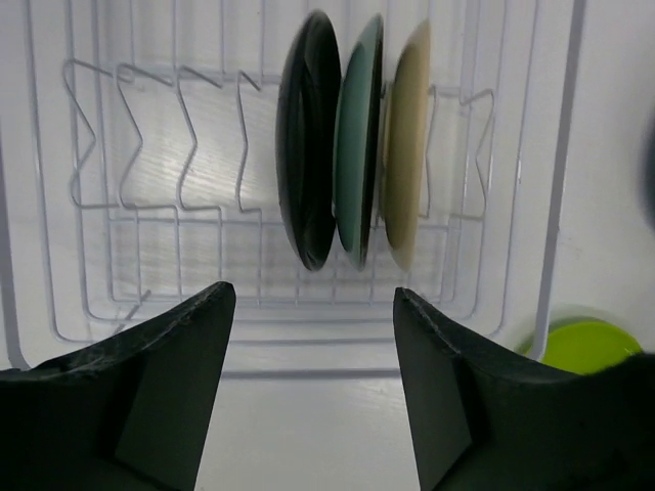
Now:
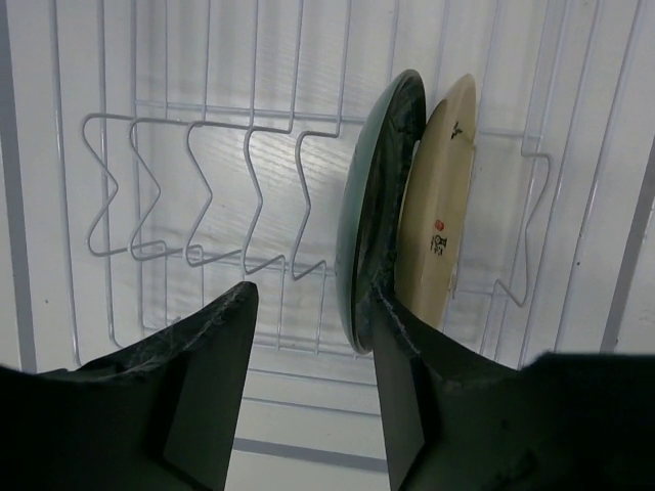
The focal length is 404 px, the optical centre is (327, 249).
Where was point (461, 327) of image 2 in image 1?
[423, 267]
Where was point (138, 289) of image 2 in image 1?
[99, 266]
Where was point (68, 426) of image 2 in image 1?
on the gripper
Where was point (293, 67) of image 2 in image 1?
[252, 30]
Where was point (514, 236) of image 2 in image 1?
[459, 179]
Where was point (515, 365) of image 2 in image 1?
[472, 296]
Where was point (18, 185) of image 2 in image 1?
out of view
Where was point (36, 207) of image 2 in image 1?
out of view
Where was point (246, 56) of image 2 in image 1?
[205, 20]
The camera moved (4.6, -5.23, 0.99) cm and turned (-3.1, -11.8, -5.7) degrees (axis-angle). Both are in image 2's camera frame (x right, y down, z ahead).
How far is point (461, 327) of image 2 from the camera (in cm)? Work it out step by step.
Match in image 1: (423, 267)
Lens distortion: small
Without the rotation = (423, 267) rotated by (3.1, 11.8, 5.7) degrees = (515, 260)
Disparity in y = 260 - 327 = -67 px
Pixels from centre = 260 - 249 = 11 px
Depth = (focal length · move down - pixels from centre · move ahead) / disparity = (404 · (-5.23) - 11 · 0.99) / (-67) = (-2112.92 - 10.89) / (-67) = -2123.81 / (-67) = 31.7 cm
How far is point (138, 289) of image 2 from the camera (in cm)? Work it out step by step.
Match in image 1: (99, 266)
Lens distortion: small
Without the rotation = (99, 266) rotated by (3.1, 11.8, 5.7) degrees = (199, 227)
Disparity in y = 227 - 289 = -62 px
Pixels from centre = 227 - 249 = -22 px
Depth = (focal length · move down - pixels from centre · move ahead) / disparity = (404 · (-5.23) - (-22) · 0.99) / (-62) = (-2112.92 - (-21.78)) / (-62) = -2091.14 / (-62) = 33.7 cm
